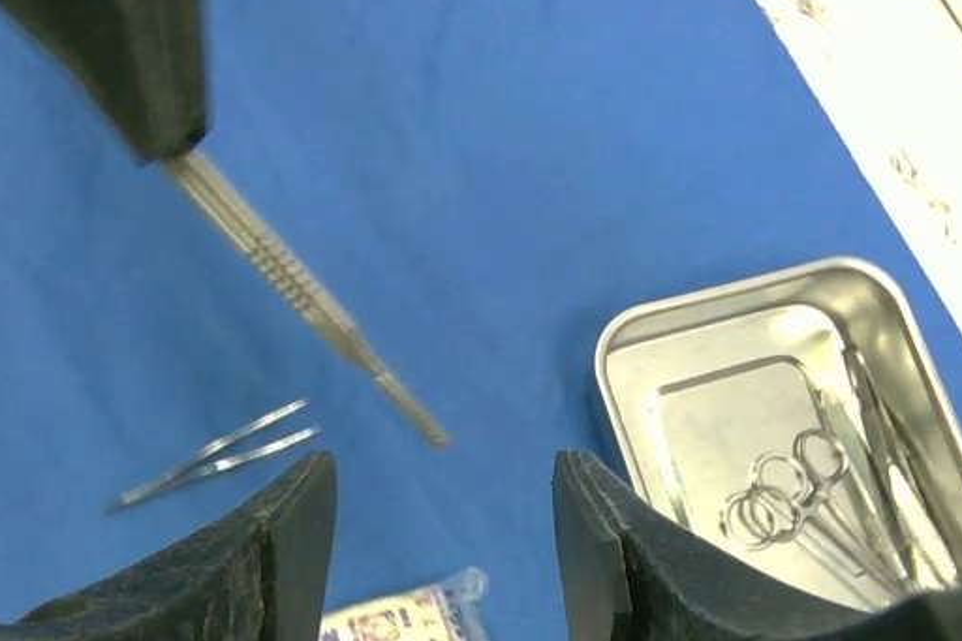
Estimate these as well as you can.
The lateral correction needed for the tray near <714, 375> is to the right.
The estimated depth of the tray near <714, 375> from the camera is 37.5 cm.
